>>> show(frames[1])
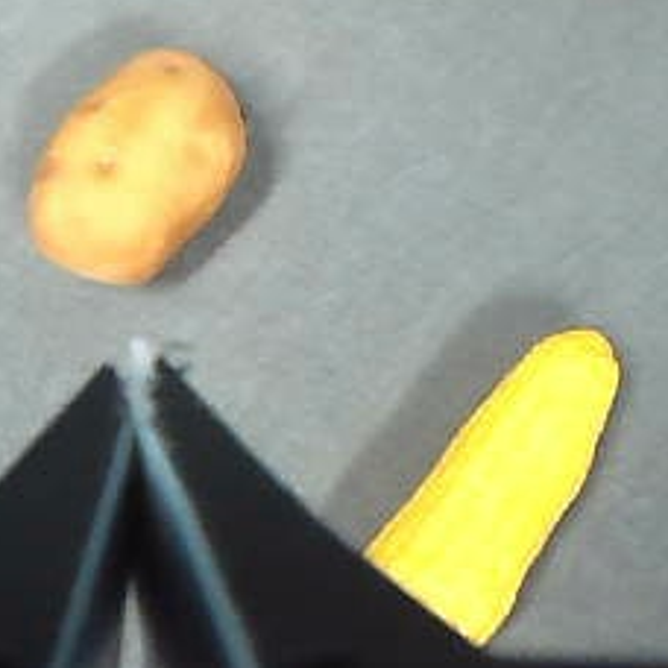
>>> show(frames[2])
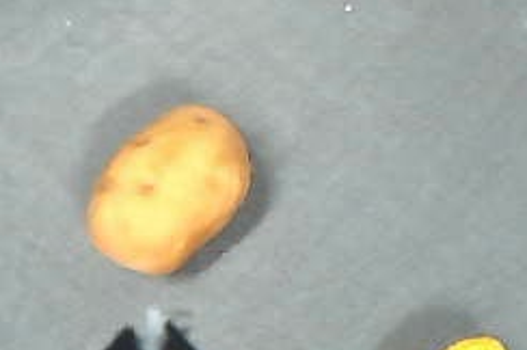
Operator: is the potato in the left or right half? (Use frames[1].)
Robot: Left.
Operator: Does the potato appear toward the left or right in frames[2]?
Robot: Left.
